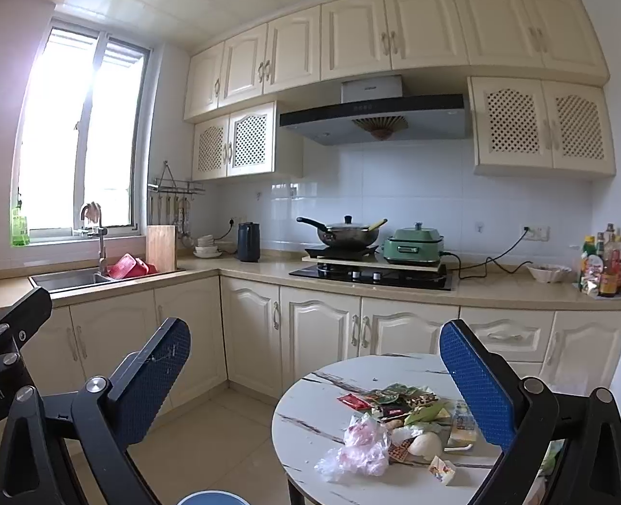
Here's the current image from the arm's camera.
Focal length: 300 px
Prompt: is the spot at [170, 180] behind the spot at [75, 142] depth-wise
Format: JSON
Response: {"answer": true}

Prompt: I need the actual distance from the spot at [290, 267] to the spot at [170, 180], not the on-screen one. (Unit: feet) Format: JSON
Response: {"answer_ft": 3.4}

Prompt: What depth does the camera see the spot at [128, 111] at (feet)? Format: JSON
Response: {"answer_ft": 5.3}

Prompt: What distance separates the spot at [491, 98] from the camera (feet)? Format: JSON
Response: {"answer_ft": 3.5}

Prompt: Compute the depth of the spot at [326, 267] in camera coordinates. (Unit: feet) Format: JSON
Response: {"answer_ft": 4.9}

Prompt: Depth reading at the spot at [540, 224] (feet)? Format: JSON
Response: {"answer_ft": 4.2}

